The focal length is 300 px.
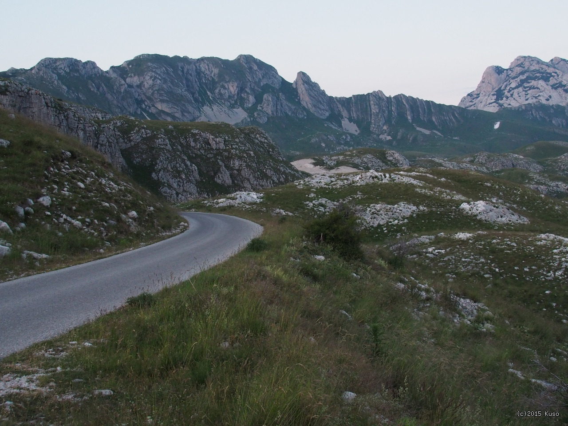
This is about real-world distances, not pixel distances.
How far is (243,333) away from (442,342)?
22.7 ft

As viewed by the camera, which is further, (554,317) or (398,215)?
(398,215)

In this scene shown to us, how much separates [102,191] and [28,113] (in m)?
72.6

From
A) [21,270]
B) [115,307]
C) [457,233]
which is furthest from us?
[457,233]

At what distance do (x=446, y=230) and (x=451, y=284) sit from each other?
16.4 meters

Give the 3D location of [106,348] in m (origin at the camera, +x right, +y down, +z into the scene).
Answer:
(-2.78, 2.11, 4.64)

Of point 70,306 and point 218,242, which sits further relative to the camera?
point 218,242

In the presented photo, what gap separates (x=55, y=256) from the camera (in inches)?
456

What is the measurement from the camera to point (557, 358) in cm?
1115

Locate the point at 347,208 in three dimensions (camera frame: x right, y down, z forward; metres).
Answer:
(4.19, -0.28, 19.50)

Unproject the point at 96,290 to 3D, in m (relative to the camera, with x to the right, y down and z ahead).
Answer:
(-5.15, 2.13, 8.15)

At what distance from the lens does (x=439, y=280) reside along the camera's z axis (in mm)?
20078

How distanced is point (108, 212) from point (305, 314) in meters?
14.5

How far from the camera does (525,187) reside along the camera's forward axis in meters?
50.1

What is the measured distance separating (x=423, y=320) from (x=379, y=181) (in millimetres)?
42005

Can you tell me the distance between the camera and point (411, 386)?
5078 mm

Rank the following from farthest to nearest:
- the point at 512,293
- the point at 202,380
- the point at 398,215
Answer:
the point at 398,215, the point at 512,293, the point at 202,380

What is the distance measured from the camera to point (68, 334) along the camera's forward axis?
17.2 ft

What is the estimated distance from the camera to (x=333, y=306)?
805 centimetres

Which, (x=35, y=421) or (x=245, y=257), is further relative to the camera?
(x=245, y=257)

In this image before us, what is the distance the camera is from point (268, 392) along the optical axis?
138 inches

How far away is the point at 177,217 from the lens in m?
26.8

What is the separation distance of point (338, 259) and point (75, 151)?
1801 cm
